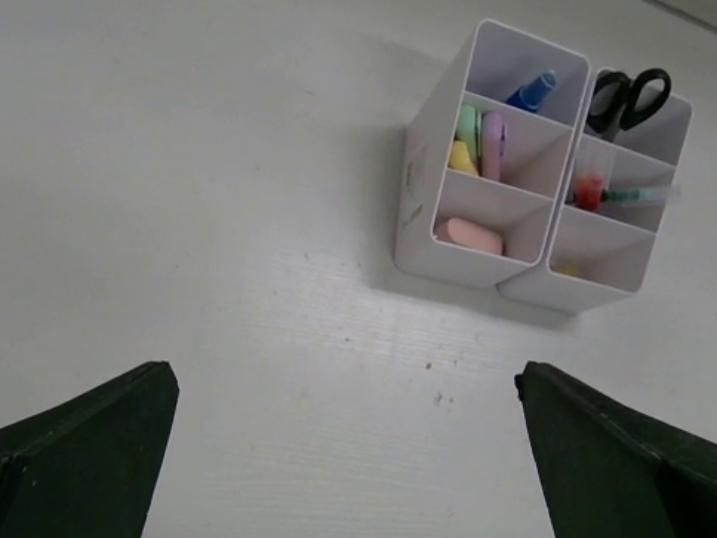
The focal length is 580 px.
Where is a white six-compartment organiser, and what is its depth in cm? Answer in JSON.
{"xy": [548, 234], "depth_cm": 43.9}
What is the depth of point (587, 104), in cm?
42.7
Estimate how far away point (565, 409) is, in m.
0.118
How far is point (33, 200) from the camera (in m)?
0.394
